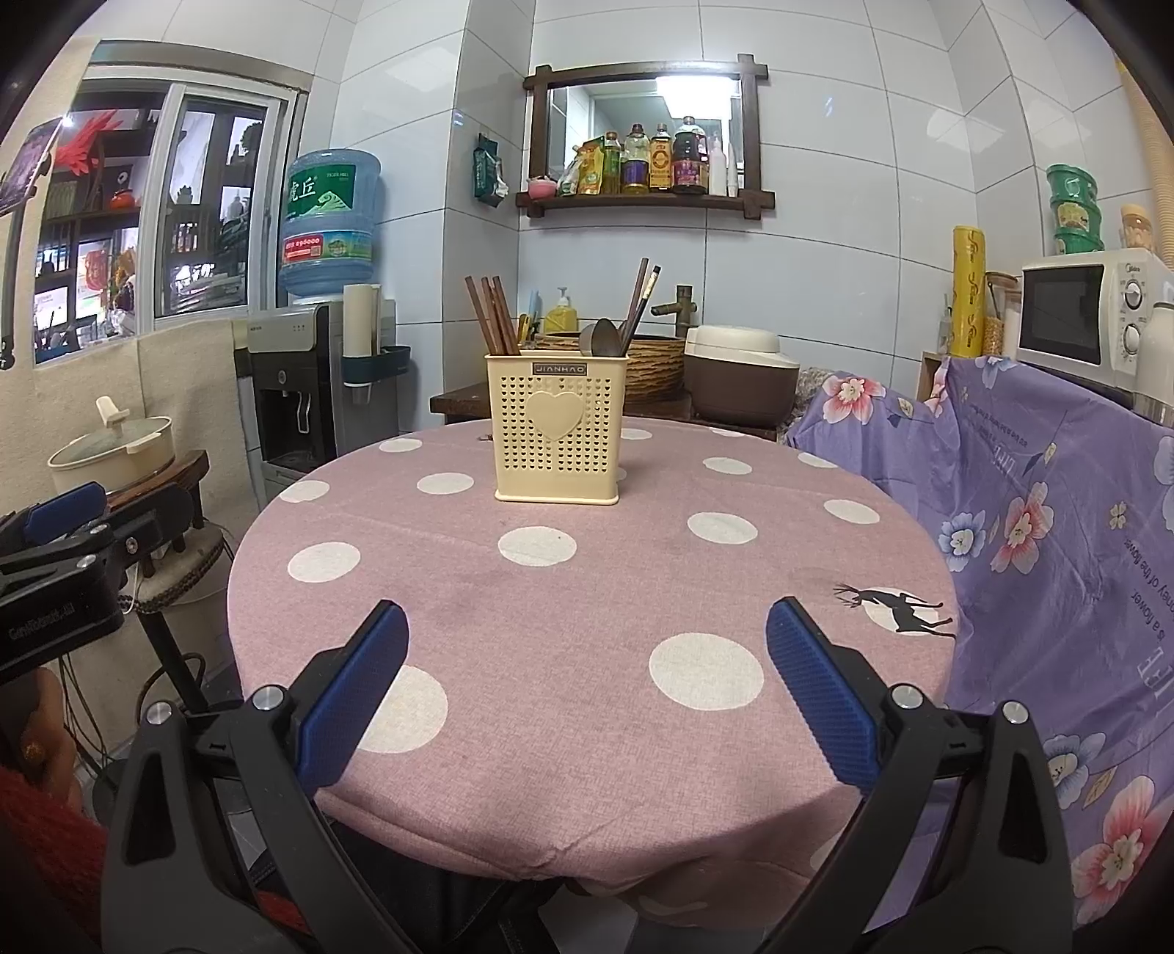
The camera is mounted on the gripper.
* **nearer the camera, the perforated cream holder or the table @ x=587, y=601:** the table
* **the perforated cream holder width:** 0.13 metres
